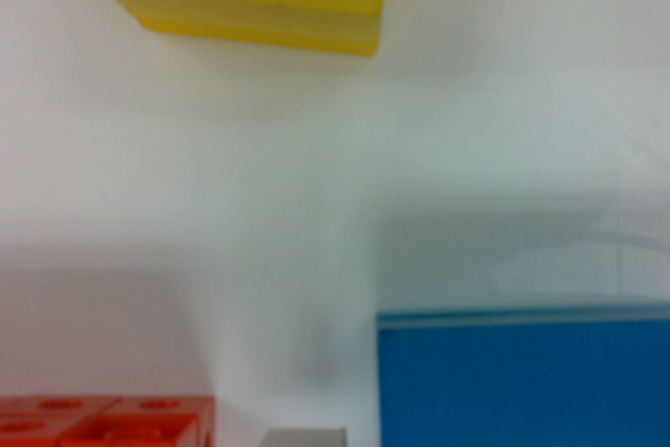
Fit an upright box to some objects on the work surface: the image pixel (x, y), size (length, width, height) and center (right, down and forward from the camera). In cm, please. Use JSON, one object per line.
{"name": "red cube block", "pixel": [69, 406], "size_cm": [1.8, 0.2, 1.6], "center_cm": [-5.2, 3.5, 15.8]}

